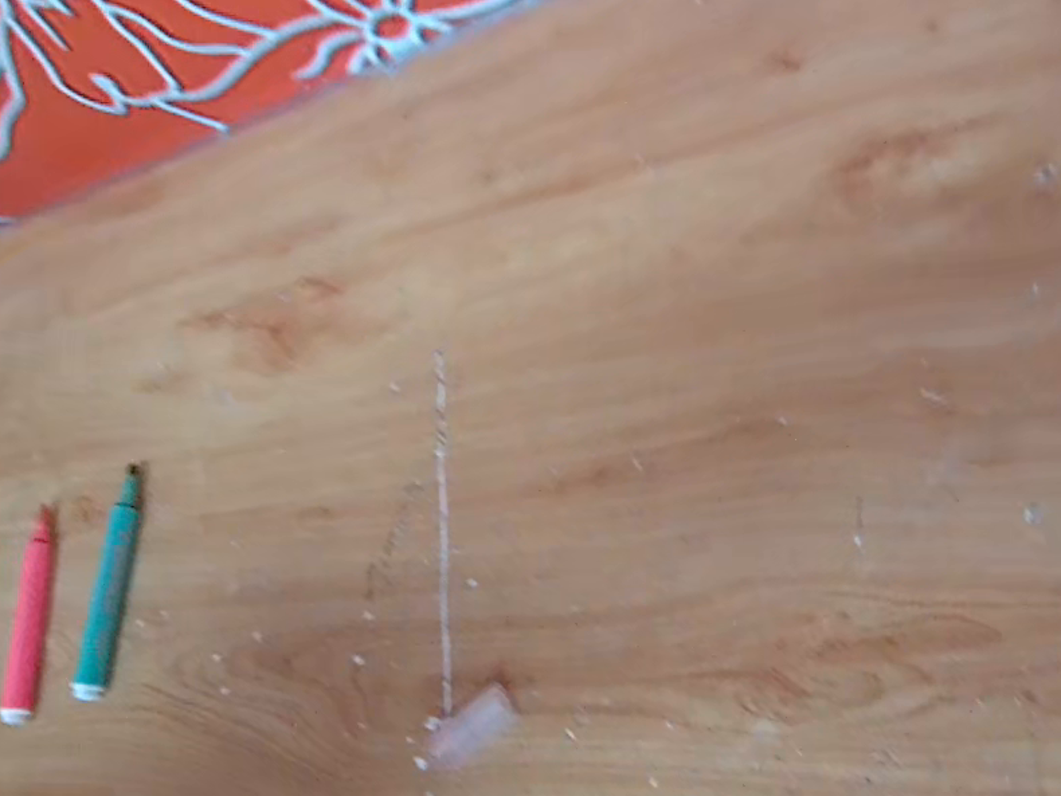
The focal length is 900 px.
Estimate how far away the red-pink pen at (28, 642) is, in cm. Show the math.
Actual size ~ 12.1 cm
Endpoints: (16, 721), (49, 506)
Apparent size = sqrt((49 - 16)**2 + (721 - 506)**2) = 218 px
Depth = focal length * actual size / apparent size = 900 * 12.1 / 218 = 50.0 cm
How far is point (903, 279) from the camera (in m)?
0.332
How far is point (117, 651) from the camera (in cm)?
48.2
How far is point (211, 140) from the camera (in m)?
0.638
